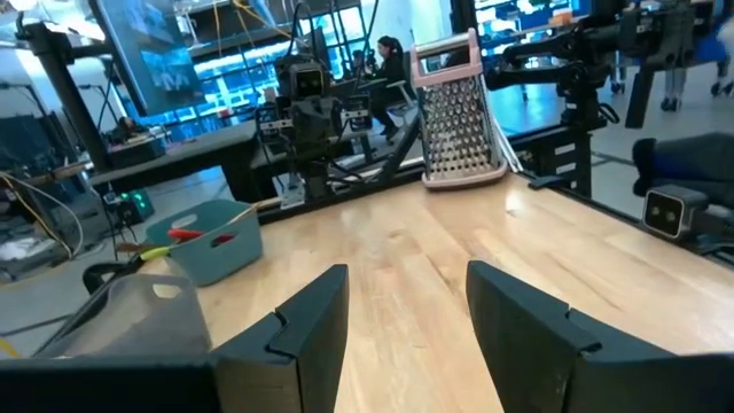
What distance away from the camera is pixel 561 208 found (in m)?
0.516

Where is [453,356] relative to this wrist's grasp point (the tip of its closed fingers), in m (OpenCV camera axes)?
(0.063, 0.108, 0.214)

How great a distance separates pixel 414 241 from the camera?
53.3cm

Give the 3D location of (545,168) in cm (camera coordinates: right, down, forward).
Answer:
(38.9, -9.4, 82.0)

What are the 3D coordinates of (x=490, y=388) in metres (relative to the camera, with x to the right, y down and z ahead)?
(0.093, 0.137, 0.285)

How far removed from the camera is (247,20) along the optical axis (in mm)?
3844

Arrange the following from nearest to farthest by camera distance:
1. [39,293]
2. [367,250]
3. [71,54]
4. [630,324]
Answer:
[630,324] → [367,250] → [71,54] → [39,293]

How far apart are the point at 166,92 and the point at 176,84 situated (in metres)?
0.117

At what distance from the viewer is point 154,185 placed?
3.462ft

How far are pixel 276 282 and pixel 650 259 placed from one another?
0.444m

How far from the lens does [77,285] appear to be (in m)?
3.088

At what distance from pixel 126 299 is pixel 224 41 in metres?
4.069

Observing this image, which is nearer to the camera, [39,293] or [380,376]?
[380,376]

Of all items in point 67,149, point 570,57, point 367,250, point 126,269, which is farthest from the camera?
point 67,149

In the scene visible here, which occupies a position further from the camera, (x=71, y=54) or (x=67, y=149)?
(x=67, y=149)

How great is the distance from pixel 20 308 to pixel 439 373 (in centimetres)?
394.3

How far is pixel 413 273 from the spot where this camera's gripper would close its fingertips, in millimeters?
356

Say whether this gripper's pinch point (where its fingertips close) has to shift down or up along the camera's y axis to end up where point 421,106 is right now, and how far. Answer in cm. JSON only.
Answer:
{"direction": "up", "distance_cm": 20.6}

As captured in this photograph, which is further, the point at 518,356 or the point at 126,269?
the point at 126,269

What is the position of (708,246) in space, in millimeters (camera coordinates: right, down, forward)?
(324, 34, 353)

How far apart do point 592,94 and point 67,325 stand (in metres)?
1.029

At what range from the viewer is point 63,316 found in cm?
259.6

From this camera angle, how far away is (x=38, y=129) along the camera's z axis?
4017 mm

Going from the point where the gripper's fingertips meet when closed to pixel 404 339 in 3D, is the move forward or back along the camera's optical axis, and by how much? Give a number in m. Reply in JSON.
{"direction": "forward", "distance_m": 0.248}

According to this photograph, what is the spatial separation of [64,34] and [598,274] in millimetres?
1380

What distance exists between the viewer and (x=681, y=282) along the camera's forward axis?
335 millimetres

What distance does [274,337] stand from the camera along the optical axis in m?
0.064
